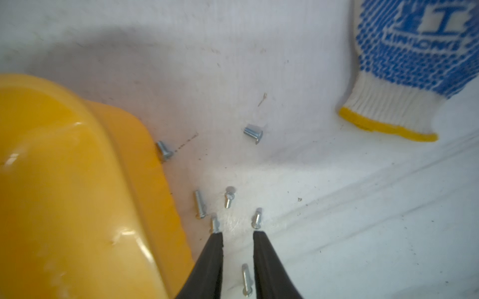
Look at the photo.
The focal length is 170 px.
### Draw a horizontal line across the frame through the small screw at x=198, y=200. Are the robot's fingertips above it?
no

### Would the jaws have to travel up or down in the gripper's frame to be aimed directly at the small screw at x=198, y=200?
down

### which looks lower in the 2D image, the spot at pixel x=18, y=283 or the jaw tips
the spot at pixel x=18, y=283

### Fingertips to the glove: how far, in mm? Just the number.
187

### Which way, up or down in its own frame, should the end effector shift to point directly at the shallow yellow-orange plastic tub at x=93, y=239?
down

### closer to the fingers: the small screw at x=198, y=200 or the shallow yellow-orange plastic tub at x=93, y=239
small screw

